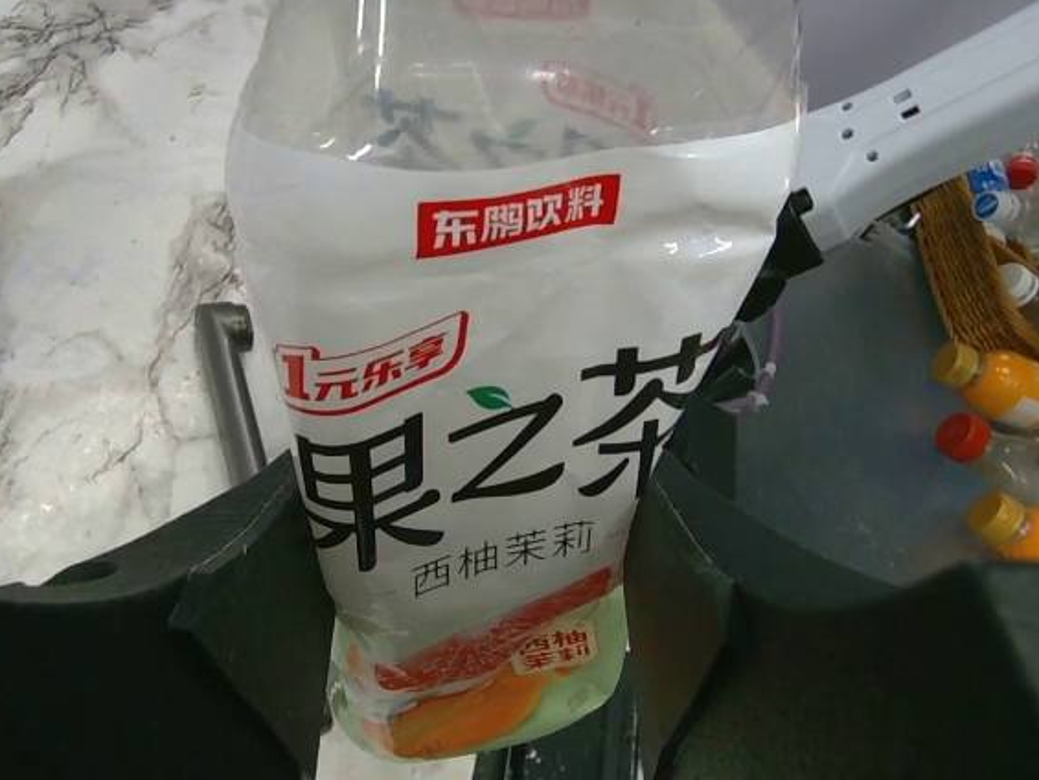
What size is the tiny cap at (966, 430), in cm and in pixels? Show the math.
Real size ~ 3.9 cm
Edges: (950, 456), (976, 416)
Size in pixels = sqrt((976 - 950)**2 + (456 - 416)**2) = 48 px
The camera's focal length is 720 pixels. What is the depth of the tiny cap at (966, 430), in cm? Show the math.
Depth = focal length * real size / size in pixels = 720 * 3.9 / 48 = 58.5 cm
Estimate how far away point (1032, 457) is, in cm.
60.7
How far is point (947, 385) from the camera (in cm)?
64.7
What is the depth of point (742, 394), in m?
0.52
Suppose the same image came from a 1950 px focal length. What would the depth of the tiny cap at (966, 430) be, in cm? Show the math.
Depth = focal length * real size / size in pixels = 1950 * 3.9 / 48 = 158.4 cm
